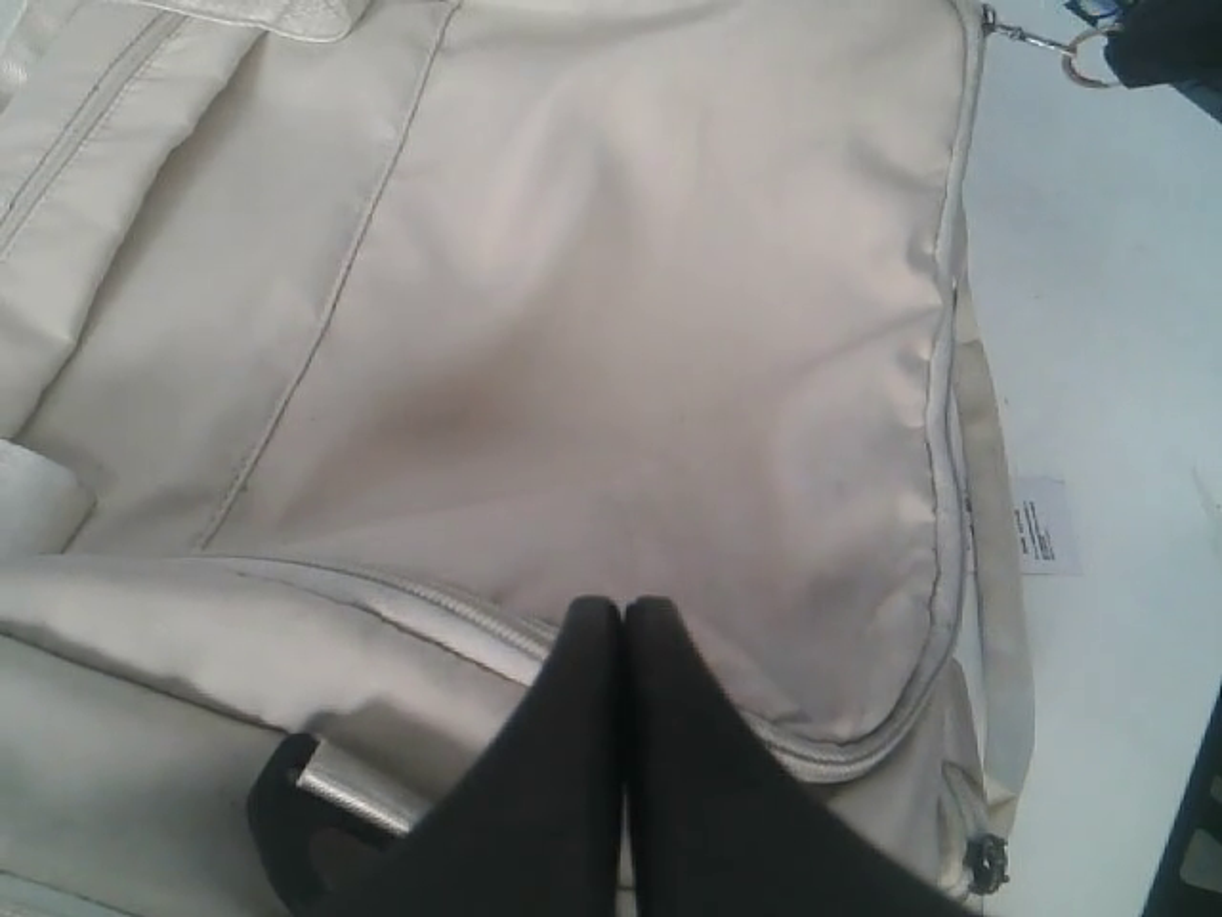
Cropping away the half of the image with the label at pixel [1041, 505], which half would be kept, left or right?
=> Left
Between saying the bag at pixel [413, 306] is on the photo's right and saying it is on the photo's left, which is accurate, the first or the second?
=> The second
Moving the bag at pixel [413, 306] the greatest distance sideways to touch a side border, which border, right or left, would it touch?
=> Right
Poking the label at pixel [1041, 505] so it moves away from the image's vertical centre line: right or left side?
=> Left
